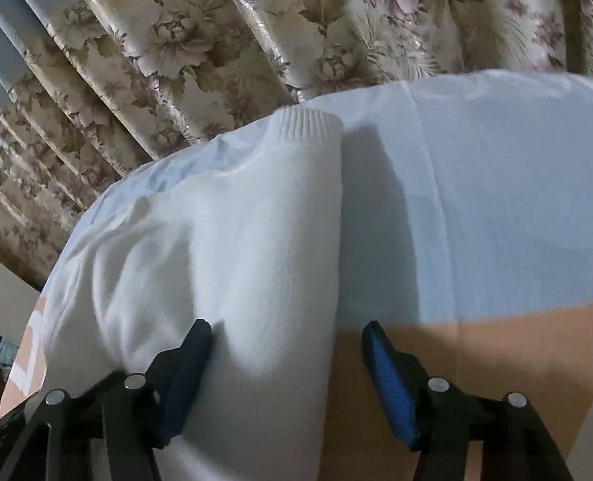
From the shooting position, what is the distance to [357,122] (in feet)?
0.74

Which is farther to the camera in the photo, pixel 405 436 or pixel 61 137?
pixel 61 137

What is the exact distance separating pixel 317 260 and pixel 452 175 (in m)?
0.10

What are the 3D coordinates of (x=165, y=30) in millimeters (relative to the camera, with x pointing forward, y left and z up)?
(371, 221, 371)

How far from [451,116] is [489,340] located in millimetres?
168

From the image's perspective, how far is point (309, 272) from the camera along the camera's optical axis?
0.12 metres

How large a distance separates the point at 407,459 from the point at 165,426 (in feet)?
0.29

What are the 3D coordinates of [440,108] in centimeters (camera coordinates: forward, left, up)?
(19.8, -11.8, 10.9)

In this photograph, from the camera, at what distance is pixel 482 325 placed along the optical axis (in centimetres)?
10.1

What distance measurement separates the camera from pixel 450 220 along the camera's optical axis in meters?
0.14

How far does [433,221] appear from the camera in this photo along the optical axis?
0.14 m

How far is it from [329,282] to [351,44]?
48.7 cm

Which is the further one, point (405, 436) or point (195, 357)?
point (195, 357)

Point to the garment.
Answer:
[214, 246]

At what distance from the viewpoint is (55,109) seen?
534 mm

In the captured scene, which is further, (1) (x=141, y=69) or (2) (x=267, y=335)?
(1) (x=141, y=69)

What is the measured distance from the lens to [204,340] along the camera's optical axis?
0.10 metres

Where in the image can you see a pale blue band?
(497, 189)

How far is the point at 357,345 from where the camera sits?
0.12 metres
